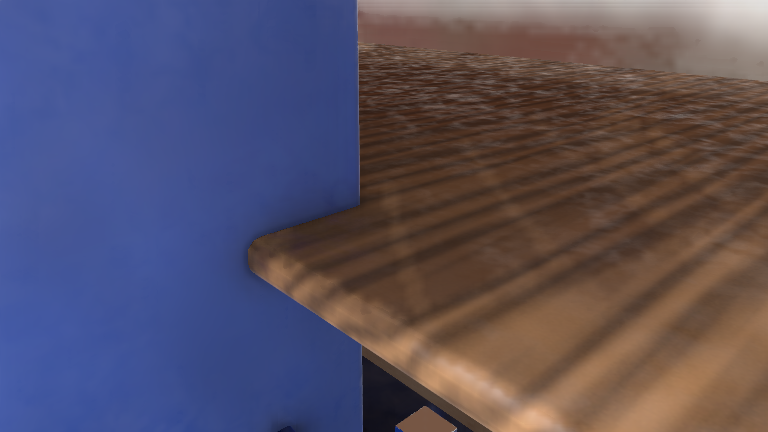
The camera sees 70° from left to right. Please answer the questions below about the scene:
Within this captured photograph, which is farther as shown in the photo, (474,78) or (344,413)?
(474,78)

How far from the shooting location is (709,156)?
805mm

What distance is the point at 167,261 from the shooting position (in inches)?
18.67

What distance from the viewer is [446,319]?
39.9 centimetres

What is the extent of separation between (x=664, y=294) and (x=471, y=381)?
7.55 inches

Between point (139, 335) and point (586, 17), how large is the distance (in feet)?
6.279

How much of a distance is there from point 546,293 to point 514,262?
5.5 cm

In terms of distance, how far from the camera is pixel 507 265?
47.9 cm

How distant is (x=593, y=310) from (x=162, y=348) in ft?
1.200

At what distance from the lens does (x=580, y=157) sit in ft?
2.614

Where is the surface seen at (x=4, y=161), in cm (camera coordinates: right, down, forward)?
(-25.6, -3.7, 37.3)

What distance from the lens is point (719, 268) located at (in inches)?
18.70

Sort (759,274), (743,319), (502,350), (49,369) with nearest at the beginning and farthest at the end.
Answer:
(502,350), (743,319), (49,369), (759,274)

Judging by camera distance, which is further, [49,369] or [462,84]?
[462,84]

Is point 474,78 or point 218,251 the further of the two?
point 474,78

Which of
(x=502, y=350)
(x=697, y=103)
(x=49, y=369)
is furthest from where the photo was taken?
(x=697, y=103)

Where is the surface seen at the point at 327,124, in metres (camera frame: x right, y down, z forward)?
(-0.056, -0.091, 0.551)

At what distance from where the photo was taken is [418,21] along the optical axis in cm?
251.9

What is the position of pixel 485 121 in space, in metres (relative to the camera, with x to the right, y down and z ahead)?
(0.187, -0.174, 1.019)

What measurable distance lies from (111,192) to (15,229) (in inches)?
2.66

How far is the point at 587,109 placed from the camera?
1.130 meters

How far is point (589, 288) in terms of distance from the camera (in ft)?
1.449

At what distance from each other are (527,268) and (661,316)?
0.360 ft
